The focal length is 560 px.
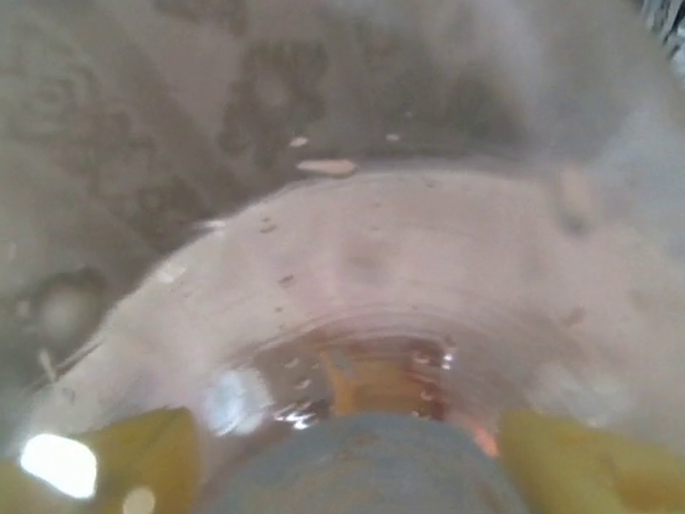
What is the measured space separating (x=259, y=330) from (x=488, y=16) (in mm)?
246

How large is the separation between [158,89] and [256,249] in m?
0.073

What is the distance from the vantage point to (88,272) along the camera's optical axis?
8.84 inches

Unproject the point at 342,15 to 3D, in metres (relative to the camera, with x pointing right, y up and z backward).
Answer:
(0.000, 0.111, -0.250)

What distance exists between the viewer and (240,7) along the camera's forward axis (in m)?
0.206

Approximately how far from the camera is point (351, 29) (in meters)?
0.260

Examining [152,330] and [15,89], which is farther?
[152,330]

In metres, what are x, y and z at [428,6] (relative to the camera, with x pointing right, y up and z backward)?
(0.047, 0.136, -0.296)

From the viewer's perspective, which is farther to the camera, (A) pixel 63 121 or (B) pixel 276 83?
(B) pixel 276 83

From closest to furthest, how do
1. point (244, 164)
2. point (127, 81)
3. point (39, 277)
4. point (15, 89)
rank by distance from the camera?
point (15, 89), point (127, 81), point (39, 277), point (244, 164)

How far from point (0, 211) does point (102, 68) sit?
5.8cm

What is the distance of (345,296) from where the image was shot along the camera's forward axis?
27.2 cm

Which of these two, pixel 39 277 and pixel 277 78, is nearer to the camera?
pixel 39 277

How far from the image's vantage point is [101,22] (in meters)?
0.169

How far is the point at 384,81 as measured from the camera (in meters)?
0.306

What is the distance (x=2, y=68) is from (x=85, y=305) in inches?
4.29

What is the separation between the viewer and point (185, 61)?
201mm

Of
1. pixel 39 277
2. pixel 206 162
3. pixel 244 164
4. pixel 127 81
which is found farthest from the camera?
pixel 244 164

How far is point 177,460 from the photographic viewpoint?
0.282ft

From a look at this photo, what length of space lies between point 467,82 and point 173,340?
0.261 m

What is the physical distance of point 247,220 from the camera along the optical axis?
21.8 centimetres

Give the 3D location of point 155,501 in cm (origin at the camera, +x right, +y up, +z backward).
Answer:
(-2.5, -3.3, -7.7)
